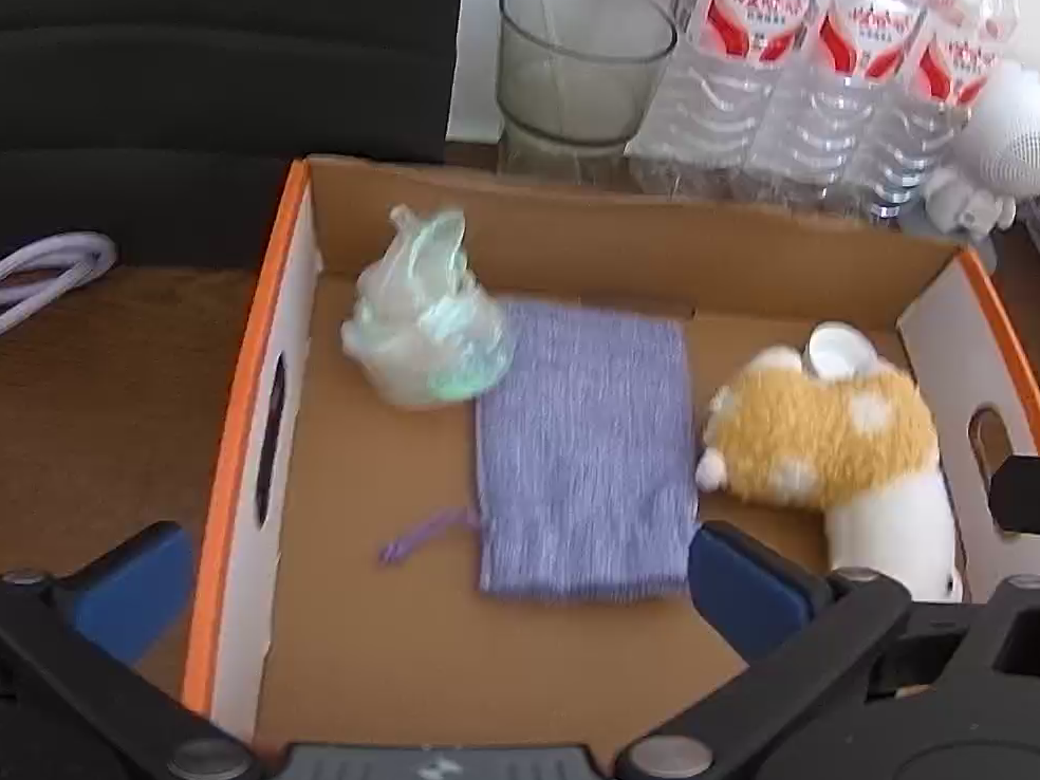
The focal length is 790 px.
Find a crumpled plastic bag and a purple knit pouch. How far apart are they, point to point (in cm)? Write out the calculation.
Crumpled plastic bag: at (429, 313), depth: about 29.7 cm
Purple knit pouch: at (590, 450), depth: about 30.8 cm
Difference in the image plane: about 8.3 cm
Depth difference = 30.8 - 29.7 = 1.1 cm
Distance = sqrt(difference in the image plane^2 + depth difference^2) = sqrt(8.3^2 + 1.1^2) = 8.4 cm
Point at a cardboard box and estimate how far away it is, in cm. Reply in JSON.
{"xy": [656, 239], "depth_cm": 34.1}
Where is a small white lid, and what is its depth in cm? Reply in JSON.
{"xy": [845, 350], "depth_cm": 35.2}
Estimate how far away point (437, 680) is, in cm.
26.1
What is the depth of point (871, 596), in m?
0.086
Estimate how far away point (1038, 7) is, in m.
0.345
